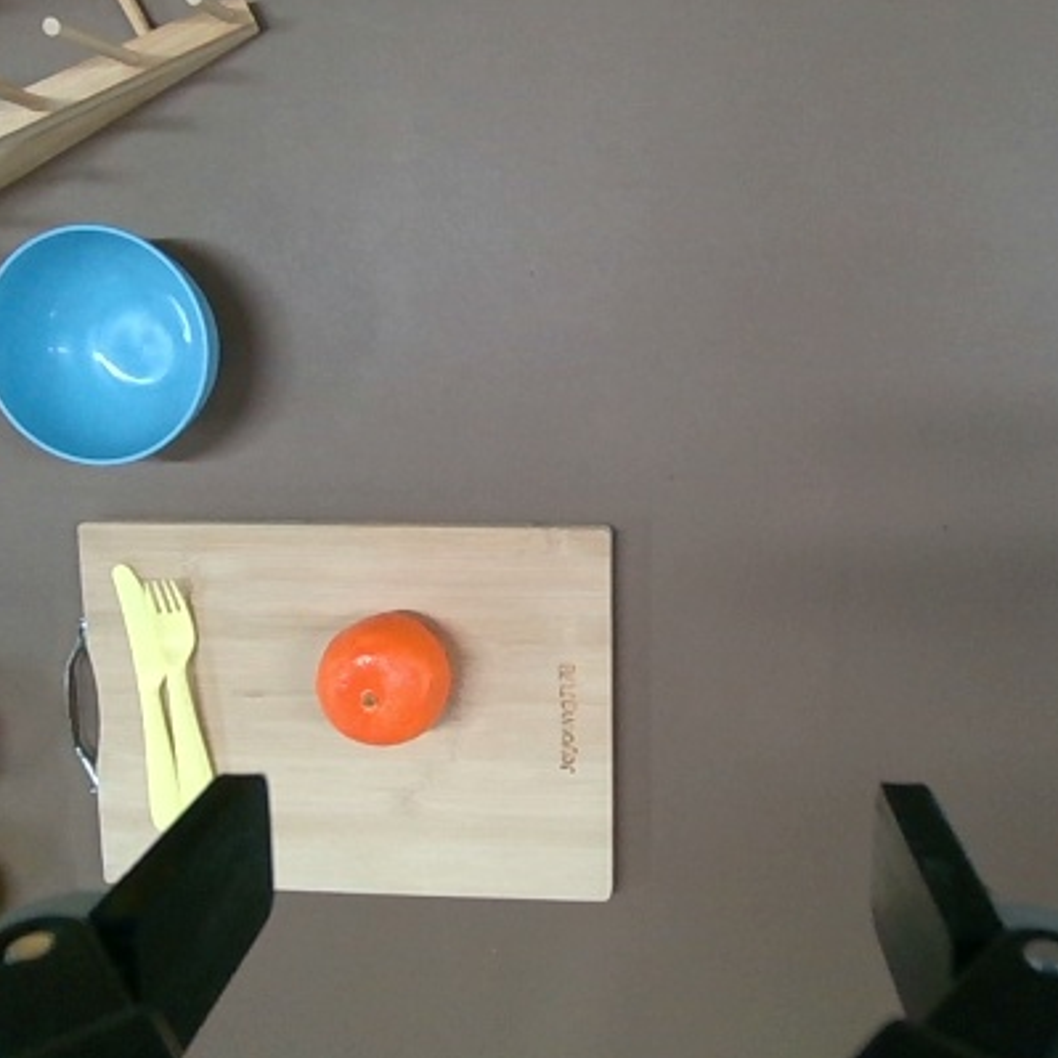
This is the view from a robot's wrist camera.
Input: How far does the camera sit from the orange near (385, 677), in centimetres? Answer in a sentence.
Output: From where the picture was taken, the orange near (385, 677) is about 57.3 centimetres away.
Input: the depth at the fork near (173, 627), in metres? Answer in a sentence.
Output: The fork near (173, 627) has a depth from the camera of 0.632 metres.
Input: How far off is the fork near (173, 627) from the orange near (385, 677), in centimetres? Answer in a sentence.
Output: In the real scene, the orange near (385, 677) and the fork near (173, 627) are separated by 15.9 centimetres, point to point.
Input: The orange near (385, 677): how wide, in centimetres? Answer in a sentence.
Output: To fit around the orange near (385, 677), the fingers should spread 7.4 centimetres.
